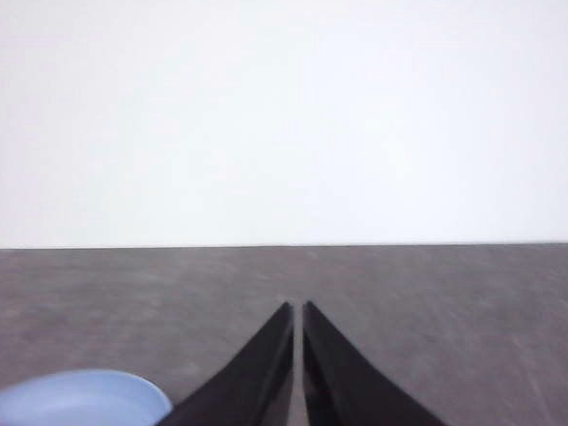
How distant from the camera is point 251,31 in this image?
647 mm

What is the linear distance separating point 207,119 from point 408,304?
40.7 cm

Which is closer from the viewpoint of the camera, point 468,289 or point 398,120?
point 468,289

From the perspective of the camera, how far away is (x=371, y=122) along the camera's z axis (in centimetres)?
67.4

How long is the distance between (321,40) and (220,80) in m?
0.16

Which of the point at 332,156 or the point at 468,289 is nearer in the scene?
the point at 468,289

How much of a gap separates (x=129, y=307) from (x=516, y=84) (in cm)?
63.2

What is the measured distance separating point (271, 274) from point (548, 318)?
0.36 metres

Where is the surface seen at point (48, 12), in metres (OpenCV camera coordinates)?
(-0.348, -0.298, 0.657)

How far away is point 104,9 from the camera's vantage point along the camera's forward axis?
25.64 inches

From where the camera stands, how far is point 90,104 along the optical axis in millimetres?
695

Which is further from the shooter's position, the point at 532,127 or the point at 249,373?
the point at 532,127

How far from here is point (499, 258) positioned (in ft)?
2.20

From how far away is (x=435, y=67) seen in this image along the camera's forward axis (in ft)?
2.12

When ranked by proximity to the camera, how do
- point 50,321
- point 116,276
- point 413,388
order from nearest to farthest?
point 413,388
point 50,321
point 116,276

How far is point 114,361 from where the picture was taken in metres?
0.46

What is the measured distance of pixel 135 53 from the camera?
0.67m

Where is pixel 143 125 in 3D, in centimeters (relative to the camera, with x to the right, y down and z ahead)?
(-22.2, -13.9, 69.9)

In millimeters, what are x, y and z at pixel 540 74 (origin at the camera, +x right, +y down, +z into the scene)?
(379, -204, 638)

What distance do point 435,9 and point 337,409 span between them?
67.0cm

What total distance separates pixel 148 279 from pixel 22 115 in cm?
33.8

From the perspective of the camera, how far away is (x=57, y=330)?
20.55 inches

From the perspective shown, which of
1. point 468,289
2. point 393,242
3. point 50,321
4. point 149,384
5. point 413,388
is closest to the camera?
point 149,384
